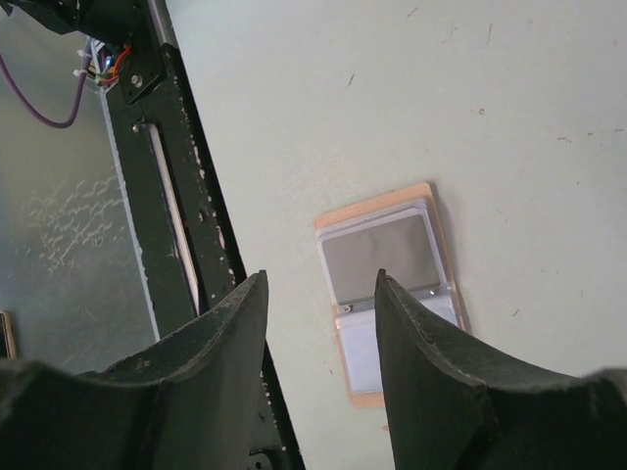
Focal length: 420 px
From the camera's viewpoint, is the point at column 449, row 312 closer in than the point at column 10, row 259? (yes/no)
Yes
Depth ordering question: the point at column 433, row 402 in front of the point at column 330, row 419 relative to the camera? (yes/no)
Yes
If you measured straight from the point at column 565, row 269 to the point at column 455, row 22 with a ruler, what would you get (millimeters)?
About 200 millimetres
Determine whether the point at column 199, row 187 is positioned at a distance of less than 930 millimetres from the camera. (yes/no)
Yes
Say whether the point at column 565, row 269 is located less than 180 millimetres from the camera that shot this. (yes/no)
No
